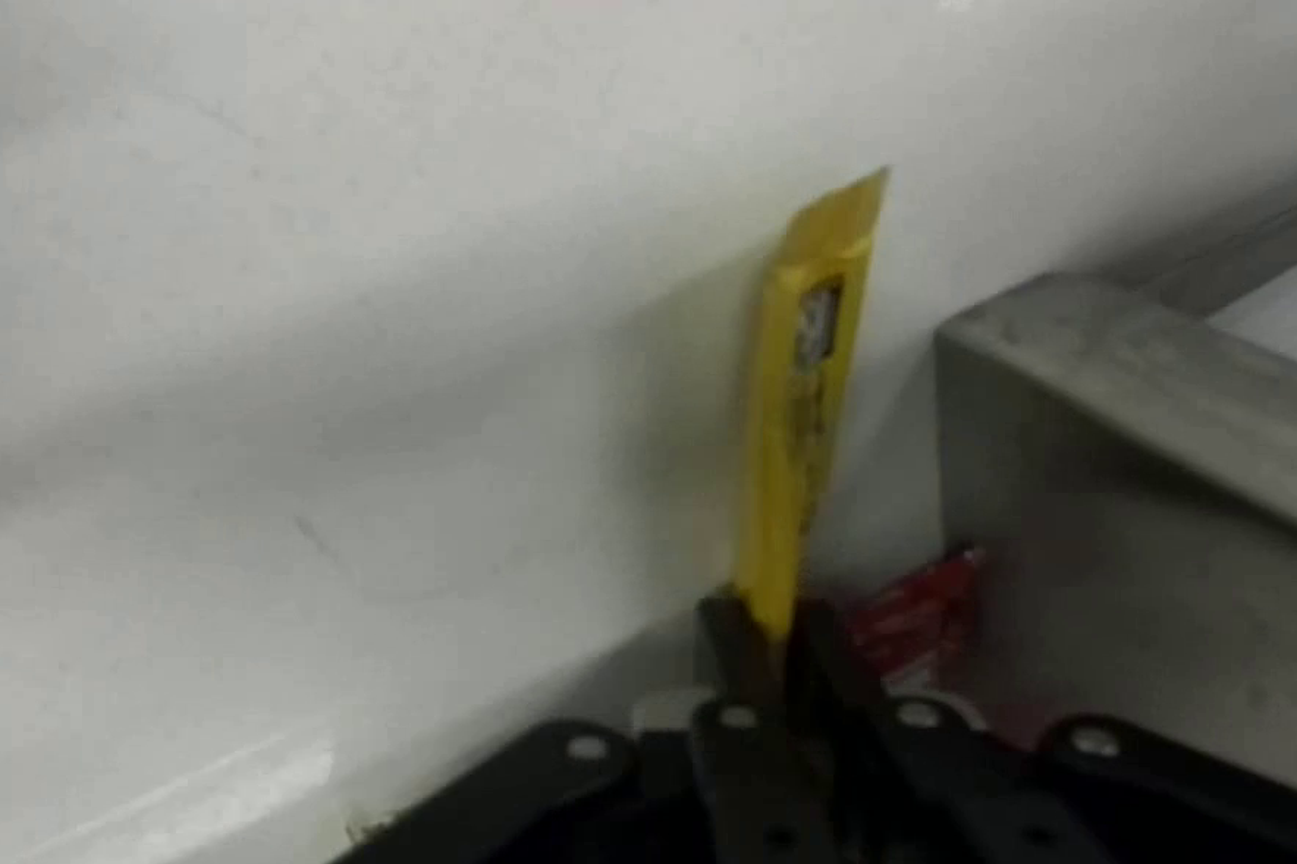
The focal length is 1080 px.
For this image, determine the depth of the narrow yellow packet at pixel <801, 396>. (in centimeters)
approximately 15.0 cm

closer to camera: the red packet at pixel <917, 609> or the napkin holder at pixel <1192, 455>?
the napkin holder

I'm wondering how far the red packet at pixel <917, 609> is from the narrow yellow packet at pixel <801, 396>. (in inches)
approximately 2.3 in

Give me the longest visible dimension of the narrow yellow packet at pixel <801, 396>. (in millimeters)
approximately 61 mm

